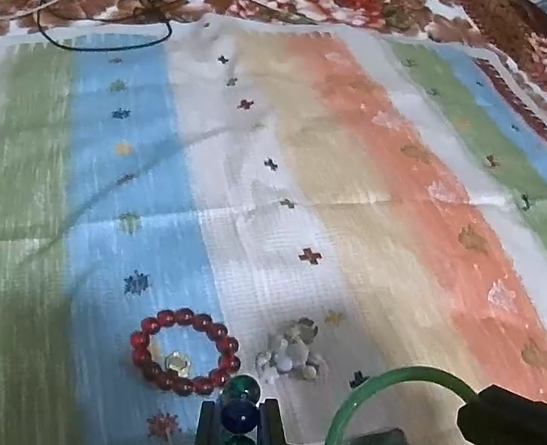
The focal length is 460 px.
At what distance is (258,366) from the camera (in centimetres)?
31.0

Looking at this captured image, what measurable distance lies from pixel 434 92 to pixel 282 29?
0.260 meters

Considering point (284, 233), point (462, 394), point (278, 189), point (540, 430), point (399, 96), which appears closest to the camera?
point (540, 430)

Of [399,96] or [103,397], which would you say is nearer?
[103,397]

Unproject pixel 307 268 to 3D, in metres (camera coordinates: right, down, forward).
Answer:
(0.027, 0.037, 0.376)

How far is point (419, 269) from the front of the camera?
0.404 meters

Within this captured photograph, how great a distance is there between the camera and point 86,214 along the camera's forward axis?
1.235 feet

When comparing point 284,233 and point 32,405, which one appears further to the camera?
point 284,233

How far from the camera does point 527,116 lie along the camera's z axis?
74.0 centimetres

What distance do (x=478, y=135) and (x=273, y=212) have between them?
1.255ft

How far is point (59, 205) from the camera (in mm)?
379

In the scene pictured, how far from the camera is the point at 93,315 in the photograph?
1.026 feet

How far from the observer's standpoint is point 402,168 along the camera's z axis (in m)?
0.506

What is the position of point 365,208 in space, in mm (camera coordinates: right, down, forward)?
(89, -15, 443)

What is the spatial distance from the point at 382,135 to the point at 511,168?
204mm

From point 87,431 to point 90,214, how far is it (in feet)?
0.626

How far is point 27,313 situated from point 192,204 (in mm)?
169

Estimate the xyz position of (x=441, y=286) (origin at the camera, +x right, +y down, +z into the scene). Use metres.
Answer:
(0.153, 0.054, 0.397)

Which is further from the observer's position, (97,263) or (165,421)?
(97,263)

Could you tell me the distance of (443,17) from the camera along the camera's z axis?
88.0cm

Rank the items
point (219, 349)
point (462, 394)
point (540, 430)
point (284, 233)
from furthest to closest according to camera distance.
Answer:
point (284, 233), point (219, 349), point (462, 394), point (540, 430)

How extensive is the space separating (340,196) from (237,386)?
0.343m

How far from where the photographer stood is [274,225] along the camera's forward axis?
0.403 m
